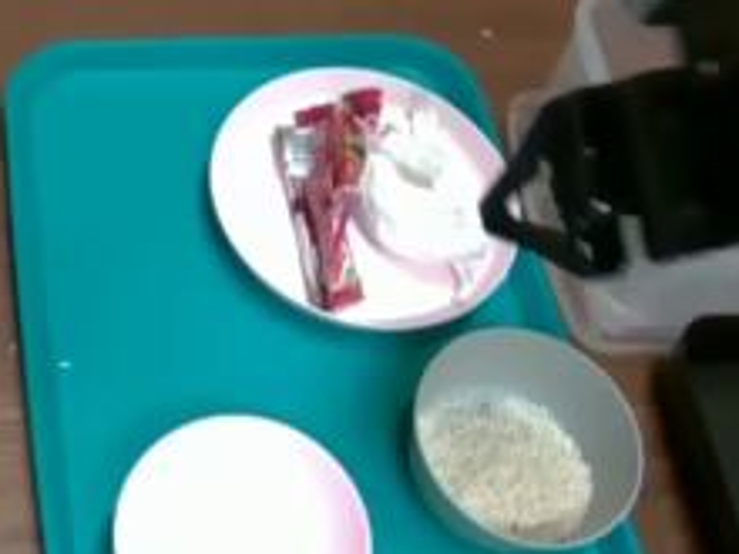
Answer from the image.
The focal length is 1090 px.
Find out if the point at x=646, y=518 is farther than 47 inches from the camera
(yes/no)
No
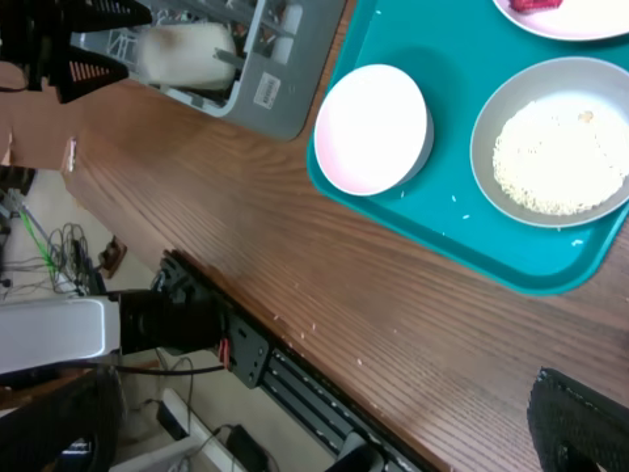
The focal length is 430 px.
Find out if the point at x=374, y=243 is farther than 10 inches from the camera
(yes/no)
Yes
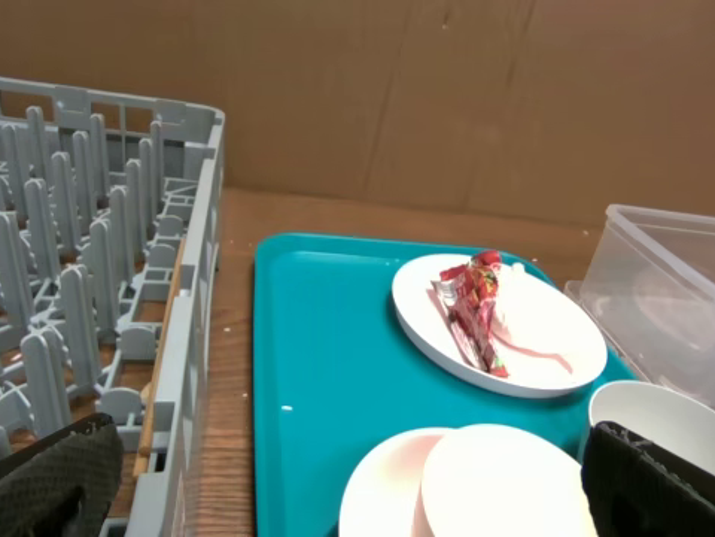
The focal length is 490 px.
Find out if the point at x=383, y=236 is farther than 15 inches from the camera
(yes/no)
Yes
